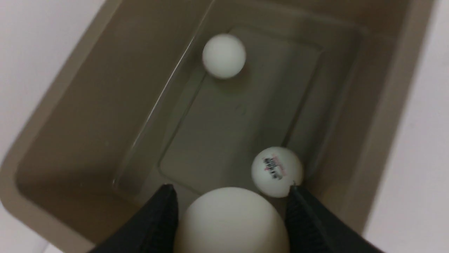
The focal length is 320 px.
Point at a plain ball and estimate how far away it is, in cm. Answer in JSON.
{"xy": [223, 55], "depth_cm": 29.3}
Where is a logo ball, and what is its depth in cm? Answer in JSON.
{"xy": [276, 171], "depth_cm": 26.0}
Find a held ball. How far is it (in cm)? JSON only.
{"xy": [232, 221], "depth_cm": 11.0}
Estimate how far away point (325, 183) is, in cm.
24.9
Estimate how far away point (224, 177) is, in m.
0.307
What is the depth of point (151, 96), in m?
0.327
